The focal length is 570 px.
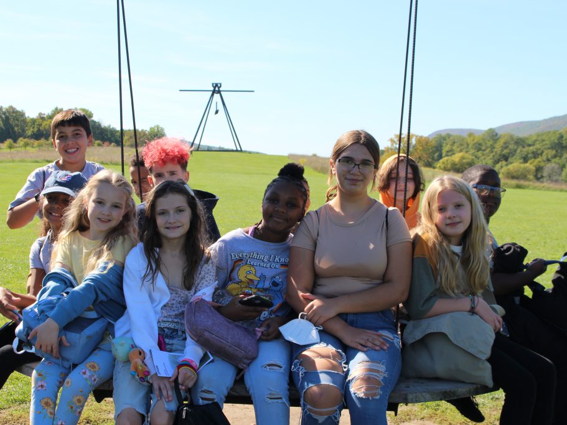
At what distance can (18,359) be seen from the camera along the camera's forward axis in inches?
123

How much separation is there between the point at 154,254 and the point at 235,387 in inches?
32.4

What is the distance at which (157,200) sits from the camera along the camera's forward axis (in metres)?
3.19

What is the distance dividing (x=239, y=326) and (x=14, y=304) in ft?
4.49

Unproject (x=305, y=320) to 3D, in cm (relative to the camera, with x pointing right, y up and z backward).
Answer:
(12, -58, -305)

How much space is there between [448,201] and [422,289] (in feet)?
1.79

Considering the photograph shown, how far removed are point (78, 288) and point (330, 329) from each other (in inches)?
52.0

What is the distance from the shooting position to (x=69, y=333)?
2.89 metres

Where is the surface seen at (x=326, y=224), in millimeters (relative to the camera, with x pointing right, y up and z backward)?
(245, -71, -3269)

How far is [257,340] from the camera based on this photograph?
3027mm

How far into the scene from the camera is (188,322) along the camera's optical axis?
2.87 meters

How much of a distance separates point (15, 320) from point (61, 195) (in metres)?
0.78

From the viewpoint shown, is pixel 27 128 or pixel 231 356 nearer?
pixel 231 356

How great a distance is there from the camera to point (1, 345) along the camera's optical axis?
3271 mm

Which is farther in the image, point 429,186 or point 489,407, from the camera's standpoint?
point 489,407

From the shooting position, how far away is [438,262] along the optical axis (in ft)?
10.5

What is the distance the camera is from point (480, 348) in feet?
9.56

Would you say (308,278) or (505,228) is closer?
(308,278)

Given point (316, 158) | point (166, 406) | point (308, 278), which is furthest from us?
point (316, 158)

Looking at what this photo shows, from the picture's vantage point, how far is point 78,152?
418 centimetres

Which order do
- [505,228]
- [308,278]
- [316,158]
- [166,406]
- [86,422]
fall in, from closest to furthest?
[166,406]
[308,278]
[86,422]
[505,228]
[316,158]

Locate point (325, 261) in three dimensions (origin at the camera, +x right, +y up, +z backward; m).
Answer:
(0.23, -0.27, -3.17)

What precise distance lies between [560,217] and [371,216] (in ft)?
83.2
